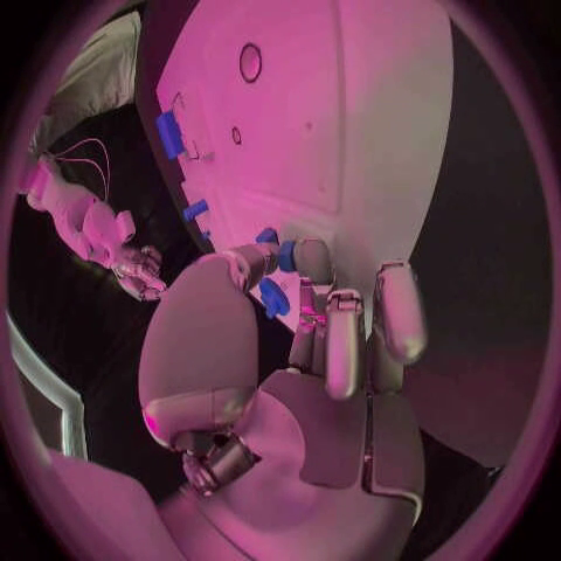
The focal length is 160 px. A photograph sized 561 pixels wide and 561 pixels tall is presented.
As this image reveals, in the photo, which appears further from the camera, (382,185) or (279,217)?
(279,217)

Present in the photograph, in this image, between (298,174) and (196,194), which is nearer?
(298,174)

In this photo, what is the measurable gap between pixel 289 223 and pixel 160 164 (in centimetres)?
50.6

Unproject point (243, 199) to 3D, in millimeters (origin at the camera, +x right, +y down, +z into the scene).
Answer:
(-40, -68, 154)

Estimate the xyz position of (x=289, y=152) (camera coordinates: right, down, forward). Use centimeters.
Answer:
(0.5, -6.6, 8.8)

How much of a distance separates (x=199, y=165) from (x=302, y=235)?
179 millimetres

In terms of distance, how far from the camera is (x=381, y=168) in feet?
0.208

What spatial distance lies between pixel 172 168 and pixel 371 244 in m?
0.423

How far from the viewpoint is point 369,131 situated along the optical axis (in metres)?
0.056

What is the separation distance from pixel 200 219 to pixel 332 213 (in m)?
0.264

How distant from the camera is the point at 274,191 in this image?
117mm

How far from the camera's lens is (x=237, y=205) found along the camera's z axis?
0.552 ft

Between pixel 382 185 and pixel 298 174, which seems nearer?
pixel 382 185

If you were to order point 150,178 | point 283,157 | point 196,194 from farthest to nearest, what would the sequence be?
point 150,178
point 196,194
point 283,157

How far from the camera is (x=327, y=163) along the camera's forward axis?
3.04 inches

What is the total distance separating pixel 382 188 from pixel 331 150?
33 millimetres

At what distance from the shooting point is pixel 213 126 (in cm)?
12.0

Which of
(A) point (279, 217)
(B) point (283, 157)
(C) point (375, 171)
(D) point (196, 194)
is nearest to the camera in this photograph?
(C) point (375, 171)

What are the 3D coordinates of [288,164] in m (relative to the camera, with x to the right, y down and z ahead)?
(0.004, -0.062, 0.094)

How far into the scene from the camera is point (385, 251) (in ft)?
0.287

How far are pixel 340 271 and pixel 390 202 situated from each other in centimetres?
6.1

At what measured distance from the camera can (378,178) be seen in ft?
0.221

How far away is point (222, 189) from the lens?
172 mm
